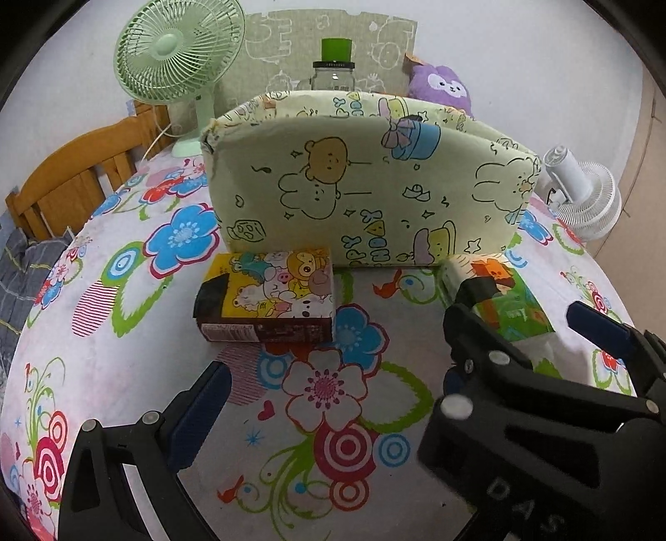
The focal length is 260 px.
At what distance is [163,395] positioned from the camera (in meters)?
0.106

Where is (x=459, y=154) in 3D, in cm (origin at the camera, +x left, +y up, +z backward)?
(-6.1, 6.7, -10.2)

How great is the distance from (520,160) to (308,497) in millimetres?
199

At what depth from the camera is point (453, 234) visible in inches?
5.70

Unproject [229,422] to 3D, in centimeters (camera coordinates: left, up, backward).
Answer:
(5.1, -6.2, -10.3)

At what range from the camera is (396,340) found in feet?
0.443

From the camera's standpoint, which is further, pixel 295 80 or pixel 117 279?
pixel 295 80

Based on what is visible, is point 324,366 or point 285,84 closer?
point 324,366

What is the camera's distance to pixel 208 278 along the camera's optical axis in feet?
0.425

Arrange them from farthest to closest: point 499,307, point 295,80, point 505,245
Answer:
point 295,80, point 505,245, point 499,307

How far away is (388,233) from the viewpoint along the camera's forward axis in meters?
0.142

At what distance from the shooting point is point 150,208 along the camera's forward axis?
0.228 m

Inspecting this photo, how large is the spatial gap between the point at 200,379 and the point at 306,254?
0.085m

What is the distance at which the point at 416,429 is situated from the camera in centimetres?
10.4

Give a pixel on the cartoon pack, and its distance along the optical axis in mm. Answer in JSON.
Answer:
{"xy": [266, 300], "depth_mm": 122}

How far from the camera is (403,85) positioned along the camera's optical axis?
16.48 inches

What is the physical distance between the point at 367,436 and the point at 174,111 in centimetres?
67.8
